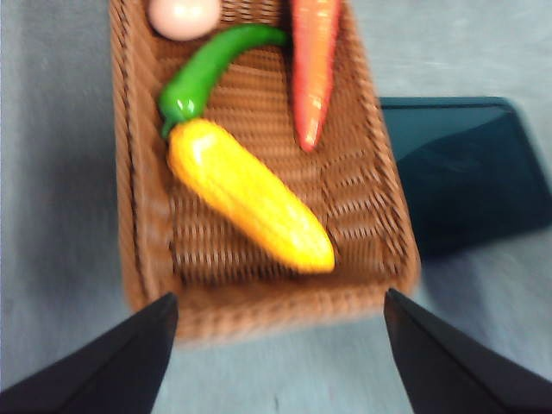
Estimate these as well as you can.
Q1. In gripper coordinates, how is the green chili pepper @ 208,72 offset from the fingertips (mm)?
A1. left: 58 millimetres, up: 62 millimetres, forward: 213 millimetres

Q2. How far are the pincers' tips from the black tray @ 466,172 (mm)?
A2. 366 millimetres

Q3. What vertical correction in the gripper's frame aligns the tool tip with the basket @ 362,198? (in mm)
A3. down: 31 millimetres

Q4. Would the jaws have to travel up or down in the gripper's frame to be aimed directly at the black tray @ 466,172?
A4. down

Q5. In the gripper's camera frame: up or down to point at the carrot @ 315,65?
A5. up

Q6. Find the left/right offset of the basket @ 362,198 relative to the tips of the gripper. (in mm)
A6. right: 63 millimetres

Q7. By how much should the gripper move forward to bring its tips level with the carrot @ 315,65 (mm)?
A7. 244 millimetres

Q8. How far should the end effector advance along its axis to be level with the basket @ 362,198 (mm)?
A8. 188 millimetres

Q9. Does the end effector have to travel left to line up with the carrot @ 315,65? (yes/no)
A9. no

